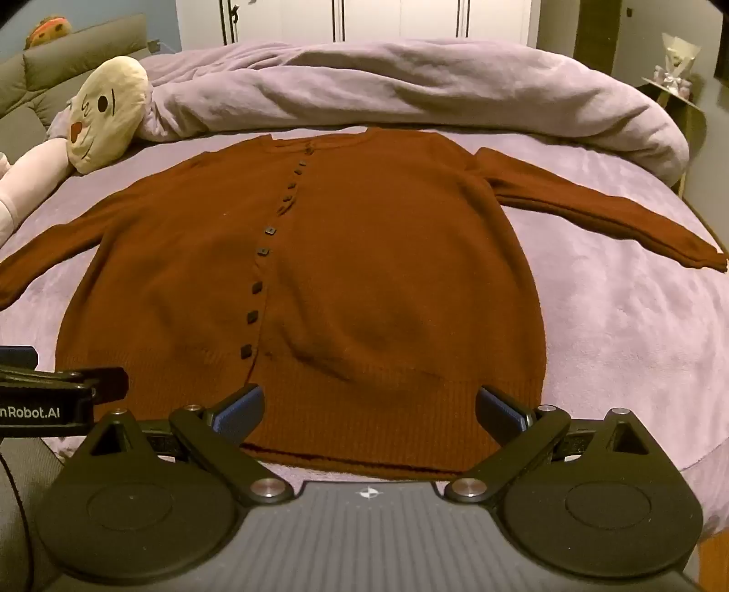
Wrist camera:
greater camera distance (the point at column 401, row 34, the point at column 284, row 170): the point at column 401, row 34
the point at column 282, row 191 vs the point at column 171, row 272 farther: the point at column 282, row 191
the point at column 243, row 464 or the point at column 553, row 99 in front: the point at column 243, row 464
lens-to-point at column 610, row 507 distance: 4 cm
